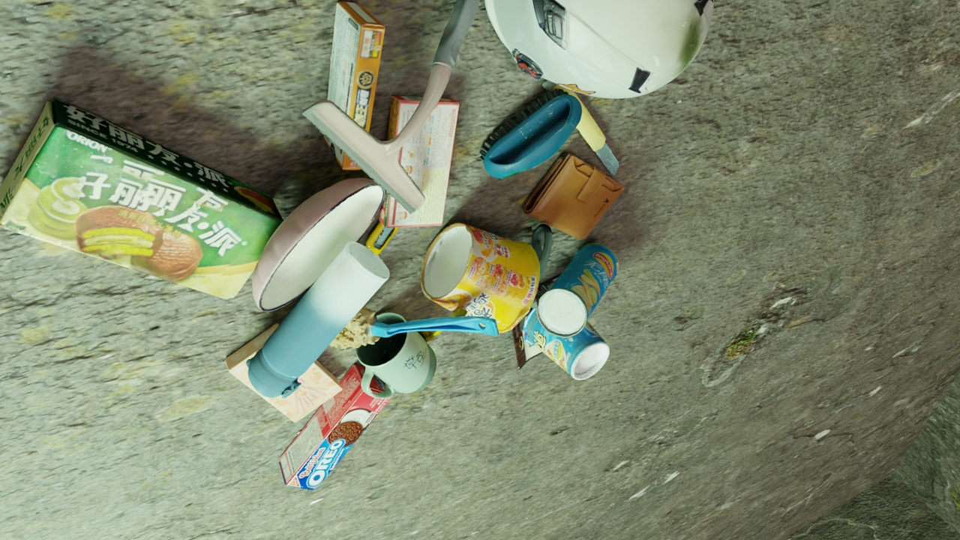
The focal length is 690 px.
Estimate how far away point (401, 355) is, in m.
0.930
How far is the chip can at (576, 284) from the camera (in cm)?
99.3
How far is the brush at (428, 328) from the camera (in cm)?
87.4
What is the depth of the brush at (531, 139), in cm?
85.8
